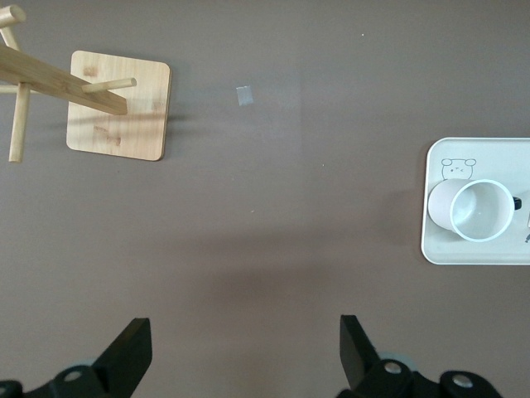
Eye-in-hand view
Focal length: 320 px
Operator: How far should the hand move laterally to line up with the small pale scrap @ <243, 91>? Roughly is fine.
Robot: 3 cm left
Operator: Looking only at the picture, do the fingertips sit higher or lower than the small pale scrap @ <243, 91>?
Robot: lower
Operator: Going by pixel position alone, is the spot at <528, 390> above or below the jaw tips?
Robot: below
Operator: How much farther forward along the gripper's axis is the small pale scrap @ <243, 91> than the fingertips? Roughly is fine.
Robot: 39 cm
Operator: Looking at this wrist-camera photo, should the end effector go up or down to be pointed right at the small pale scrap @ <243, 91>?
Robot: up
